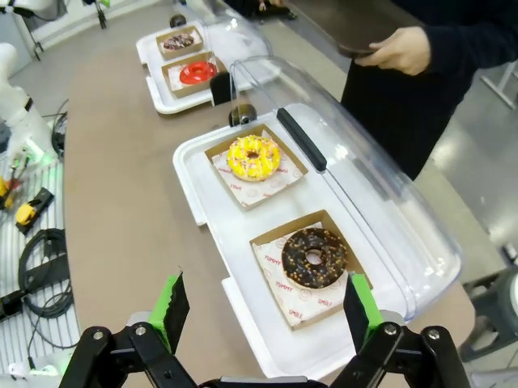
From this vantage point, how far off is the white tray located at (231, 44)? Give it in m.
Around 0.556 m
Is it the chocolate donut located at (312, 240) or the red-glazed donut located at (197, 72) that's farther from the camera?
The red-glazed donut
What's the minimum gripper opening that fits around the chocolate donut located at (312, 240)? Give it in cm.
Around 9.1 cm
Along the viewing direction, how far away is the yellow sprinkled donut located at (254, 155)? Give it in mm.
Around 521 mm
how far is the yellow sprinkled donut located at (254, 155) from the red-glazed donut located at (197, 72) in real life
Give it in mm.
Around 306 mm
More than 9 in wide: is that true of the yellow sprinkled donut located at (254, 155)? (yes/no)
No
